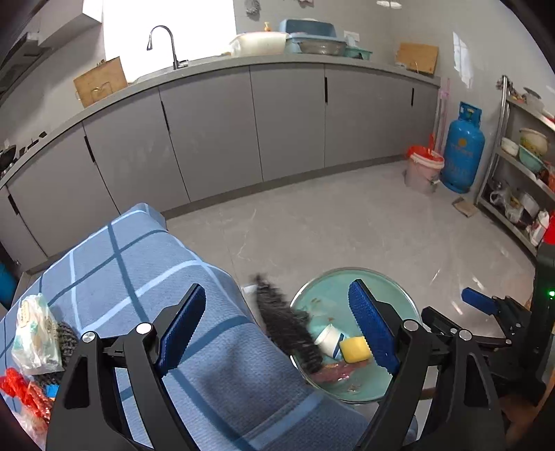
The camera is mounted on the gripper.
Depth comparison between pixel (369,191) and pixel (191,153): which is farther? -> pixel (369,191)
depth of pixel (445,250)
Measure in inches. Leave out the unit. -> 31.5
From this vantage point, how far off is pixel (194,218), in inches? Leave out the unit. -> 44.2
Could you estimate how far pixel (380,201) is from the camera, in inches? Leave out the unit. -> 44.0
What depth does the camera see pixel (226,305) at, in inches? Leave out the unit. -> 8.1
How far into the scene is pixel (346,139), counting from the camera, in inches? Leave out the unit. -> 47.1
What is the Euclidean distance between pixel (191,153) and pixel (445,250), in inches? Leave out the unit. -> 52.5
